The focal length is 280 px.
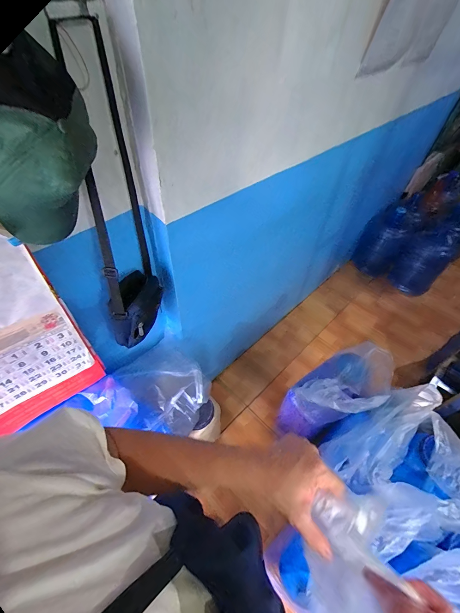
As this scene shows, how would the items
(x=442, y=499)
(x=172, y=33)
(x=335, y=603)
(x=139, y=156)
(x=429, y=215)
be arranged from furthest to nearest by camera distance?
(x=429, y=215) → (x=442, y=499) → (x=139, y=156) → (x=172, y=33) → (x=335, y=603)

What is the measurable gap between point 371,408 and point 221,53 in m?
0.963

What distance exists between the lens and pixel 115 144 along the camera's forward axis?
0.524 meters

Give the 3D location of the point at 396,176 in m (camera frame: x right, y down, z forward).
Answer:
(0.947, -0.742, 1.622)

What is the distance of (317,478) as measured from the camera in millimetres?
328

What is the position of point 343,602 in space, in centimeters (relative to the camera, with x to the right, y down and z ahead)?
(14.1, 36.8, 35.4)

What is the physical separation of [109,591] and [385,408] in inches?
35.15

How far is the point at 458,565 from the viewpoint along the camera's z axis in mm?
638

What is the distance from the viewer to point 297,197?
100.1cm

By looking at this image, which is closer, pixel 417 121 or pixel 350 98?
pixel 350 98

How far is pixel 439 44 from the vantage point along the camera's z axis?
1.017 meters

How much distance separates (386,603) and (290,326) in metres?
1.367

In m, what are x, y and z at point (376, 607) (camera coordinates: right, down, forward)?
(0.166, 0.340, 0.321)

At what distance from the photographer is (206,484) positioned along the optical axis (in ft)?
1.117

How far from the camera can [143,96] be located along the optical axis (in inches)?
18.62

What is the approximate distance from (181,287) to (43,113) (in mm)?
565

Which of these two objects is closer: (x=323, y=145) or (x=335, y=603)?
(x=335, y=603)

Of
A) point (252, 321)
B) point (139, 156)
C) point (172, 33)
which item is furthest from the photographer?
point (252, 321)

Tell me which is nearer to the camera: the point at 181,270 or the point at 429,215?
the point at 181,270

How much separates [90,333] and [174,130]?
535mm

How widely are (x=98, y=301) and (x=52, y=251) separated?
171 millimetres

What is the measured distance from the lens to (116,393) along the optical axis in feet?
2.580

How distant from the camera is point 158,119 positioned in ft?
1.571
